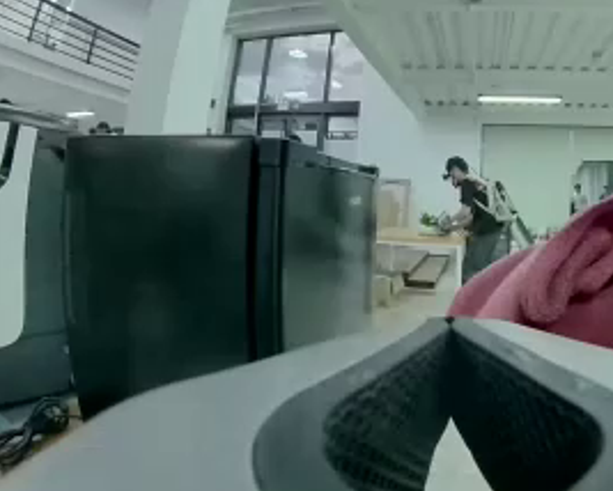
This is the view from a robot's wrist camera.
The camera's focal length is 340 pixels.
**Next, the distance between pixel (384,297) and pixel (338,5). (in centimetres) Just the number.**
286.6

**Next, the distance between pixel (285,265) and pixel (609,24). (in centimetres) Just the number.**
375.3

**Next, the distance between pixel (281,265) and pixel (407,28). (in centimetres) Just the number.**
359.1

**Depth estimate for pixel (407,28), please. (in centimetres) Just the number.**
303.0

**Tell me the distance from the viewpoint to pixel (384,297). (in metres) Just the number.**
3.699

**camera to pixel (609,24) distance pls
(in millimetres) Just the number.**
1927

